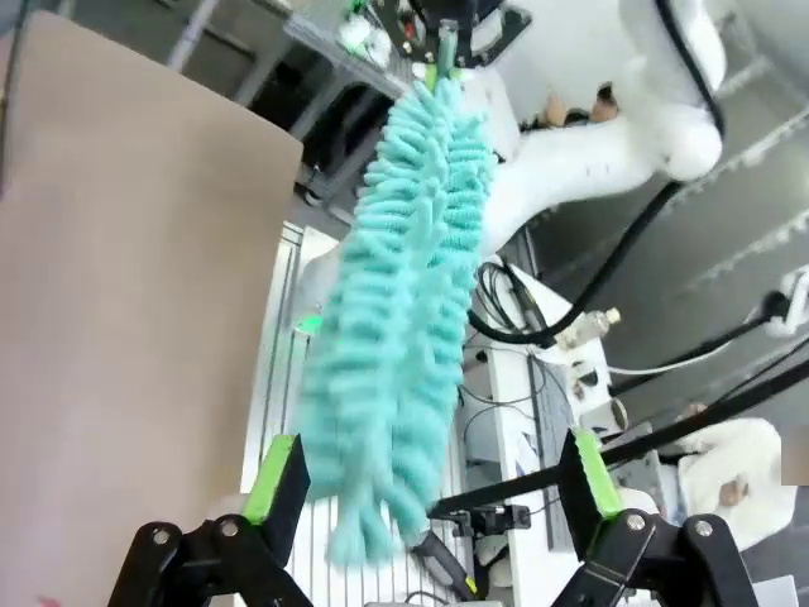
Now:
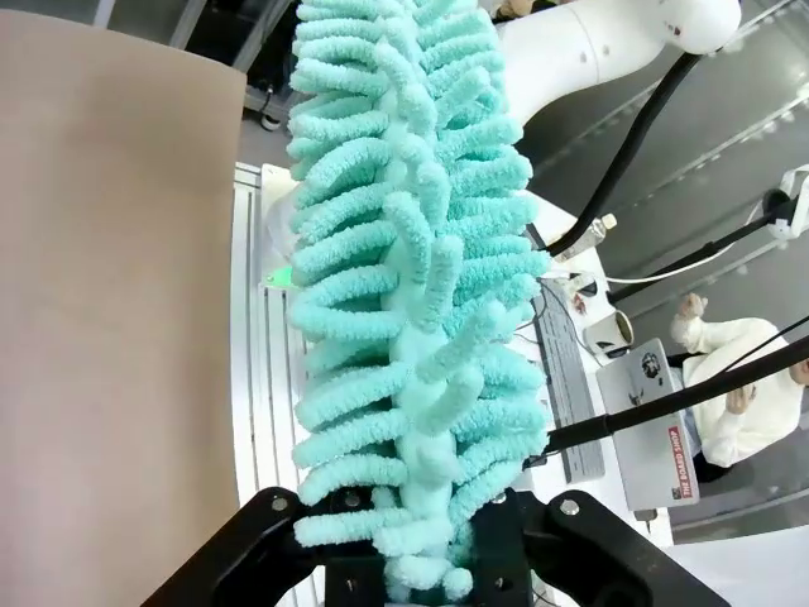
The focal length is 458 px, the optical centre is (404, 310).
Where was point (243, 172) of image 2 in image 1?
[288, 230]
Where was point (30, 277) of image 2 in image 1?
[101, 267]
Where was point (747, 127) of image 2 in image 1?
[761, 237]
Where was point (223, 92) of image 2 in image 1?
[285, 156]
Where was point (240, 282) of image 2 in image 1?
[272, 322]
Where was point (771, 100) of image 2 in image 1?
[785, 210]
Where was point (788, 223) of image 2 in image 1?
[782, 320]
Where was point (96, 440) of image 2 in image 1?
[131, 411]
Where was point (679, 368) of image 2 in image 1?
[674, 465]
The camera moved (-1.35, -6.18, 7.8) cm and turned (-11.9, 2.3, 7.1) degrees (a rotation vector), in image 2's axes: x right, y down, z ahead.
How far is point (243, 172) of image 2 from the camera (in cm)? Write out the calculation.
Match in image 1: (288, 230)
Lens distortion: too large to triangulate
Depth by eye ≈ 71.2 cm
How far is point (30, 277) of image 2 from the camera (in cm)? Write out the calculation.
Match in image 1: (101, 267)
Lens distortion: too large to triangulate
Depth by eye ≈ 33.6 cm
